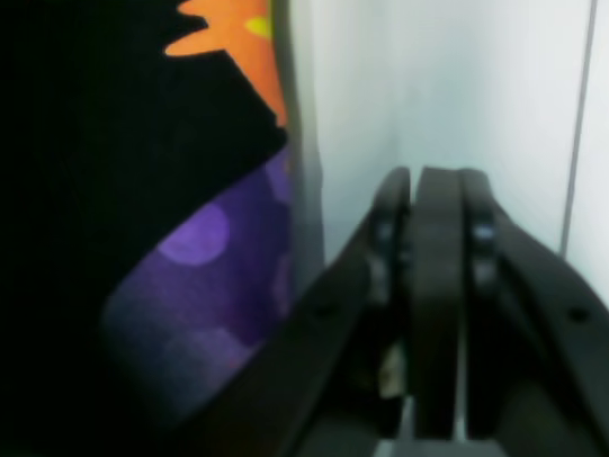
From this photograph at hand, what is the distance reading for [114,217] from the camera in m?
0.20

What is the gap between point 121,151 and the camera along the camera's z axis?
19.5cm

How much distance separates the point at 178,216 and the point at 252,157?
0.03 meters

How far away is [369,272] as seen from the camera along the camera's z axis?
9.2cm

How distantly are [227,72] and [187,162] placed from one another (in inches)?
1.12

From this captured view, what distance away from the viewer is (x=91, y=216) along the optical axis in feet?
0.65

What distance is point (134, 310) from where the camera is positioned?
0.636 ft

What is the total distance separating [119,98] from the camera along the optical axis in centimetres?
19.5

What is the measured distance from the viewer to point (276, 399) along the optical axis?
7.1cm

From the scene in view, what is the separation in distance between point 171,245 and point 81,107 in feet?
0.15

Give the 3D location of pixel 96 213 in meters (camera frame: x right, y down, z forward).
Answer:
(-0.058, -0.004, 0.197)

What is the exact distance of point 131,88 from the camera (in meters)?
0.19

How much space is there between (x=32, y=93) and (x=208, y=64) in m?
0.05

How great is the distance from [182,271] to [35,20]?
3.33 inches

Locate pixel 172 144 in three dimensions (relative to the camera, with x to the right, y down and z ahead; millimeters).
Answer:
(-36, -23, 191)

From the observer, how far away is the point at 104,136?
0.643ft

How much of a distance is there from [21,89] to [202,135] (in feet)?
0.18

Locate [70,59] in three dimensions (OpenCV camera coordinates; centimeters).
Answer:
(-6.4, -4.8, 20.0)
